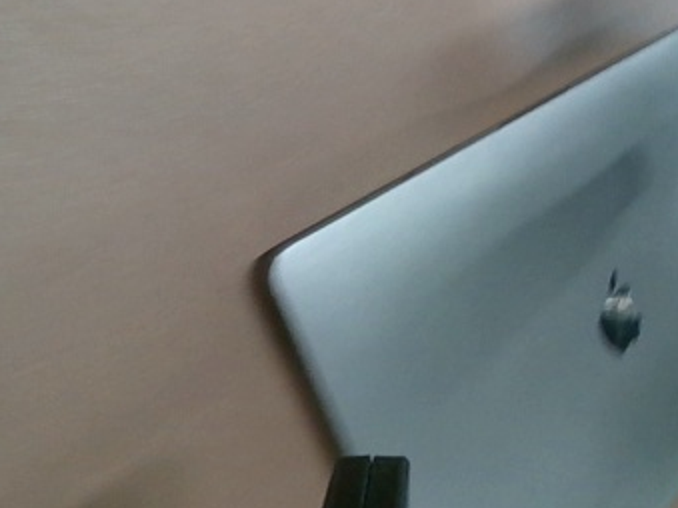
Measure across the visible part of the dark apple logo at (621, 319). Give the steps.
Real size ≈ 3.3 cm
Edges: (621, 285), (621, 353)
Size in the image = 353 - 285 = 68 px
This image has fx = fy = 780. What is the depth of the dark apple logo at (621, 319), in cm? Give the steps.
Distance = focal length × real size / size in the image = 780 × 3.3 / 68 = 37.9 cm
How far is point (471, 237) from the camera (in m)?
0.314
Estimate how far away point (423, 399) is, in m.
0.293
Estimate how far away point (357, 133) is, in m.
0.286
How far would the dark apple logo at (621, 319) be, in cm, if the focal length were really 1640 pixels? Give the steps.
Distance = focal length × real size / size in the image = 1640 × 3.3 / 68 = 79.6 cm
